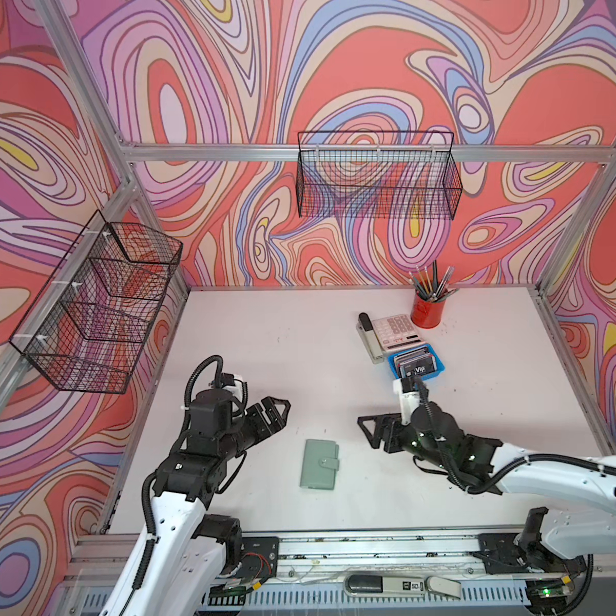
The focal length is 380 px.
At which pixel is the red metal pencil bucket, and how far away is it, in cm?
(423, 312), 107.6 cm
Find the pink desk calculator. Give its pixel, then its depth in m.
(400, 332), 1.101 m
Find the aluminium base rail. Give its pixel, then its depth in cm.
(313, 572), 73.8 cm
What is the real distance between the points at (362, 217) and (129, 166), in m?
0.61
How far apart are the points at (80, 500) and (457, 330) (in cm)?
101.3
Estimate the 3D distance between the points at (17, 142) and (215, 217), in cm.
47.2
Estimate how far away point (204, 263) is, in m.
1.21
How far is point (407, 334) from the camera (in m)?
1.09
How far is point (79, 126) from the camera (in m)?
0.80
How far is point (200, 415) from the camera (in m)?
0.57
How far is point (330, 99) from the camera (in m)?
0.87
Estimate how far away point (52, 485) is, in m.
0.71
